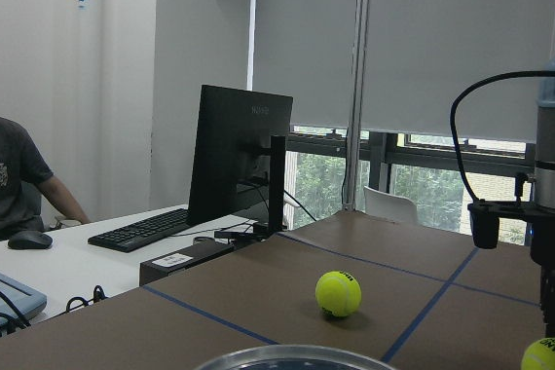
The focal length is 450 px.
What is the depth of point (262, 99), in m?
1.217
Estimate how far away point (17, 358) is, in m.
0.529
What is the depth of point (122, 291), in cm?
95.0
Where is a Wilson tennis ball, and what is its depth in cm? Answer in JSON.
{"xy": [339, 293], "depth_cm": 66.0}
